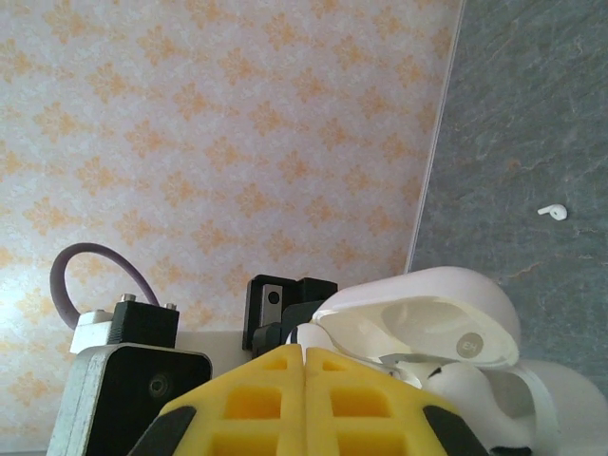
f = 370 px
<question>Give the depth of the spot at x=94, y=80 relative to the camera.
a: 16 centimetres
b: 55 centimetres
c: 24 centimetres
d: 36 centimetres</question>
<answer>b</answer>
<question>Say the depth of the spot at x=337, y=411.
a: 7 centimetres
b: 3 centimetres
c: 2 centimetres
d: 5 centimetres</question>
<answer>a</answer>
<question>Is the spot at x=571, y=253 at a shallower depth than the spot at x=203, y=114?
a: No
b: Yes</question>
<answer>b</answer>
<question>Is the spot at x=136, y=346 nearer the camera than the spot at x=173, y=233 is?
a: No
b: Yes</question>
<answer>b</answer>
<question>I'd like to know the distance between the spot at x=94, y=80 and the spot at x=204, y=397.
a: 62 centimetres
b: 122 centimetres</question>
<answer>a</answer>
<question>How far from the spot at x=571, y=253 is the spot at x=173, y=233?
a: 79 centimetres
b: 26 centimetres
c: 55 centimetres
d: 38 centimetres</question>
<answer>c</answer>
